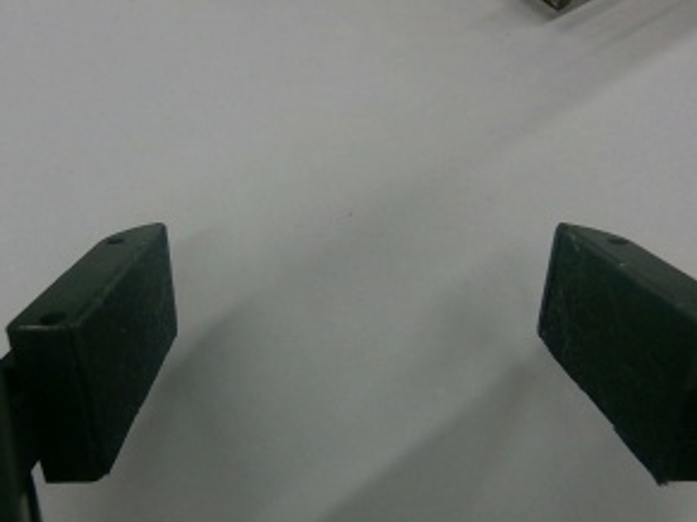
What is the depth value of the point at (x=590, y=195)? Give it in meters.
0.129 meters
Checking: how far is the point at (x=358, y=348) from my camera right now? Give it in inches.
4.2 inches
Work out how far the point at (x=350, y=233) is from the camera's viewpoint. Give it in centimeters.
11.9 centimeters
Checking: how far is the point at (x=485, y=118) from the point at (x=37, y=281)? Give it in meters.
0.115 meters
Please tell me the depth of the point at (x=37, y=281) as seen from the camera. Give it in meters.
0.108 meters
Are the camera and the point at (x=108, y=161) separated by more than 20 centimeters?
no
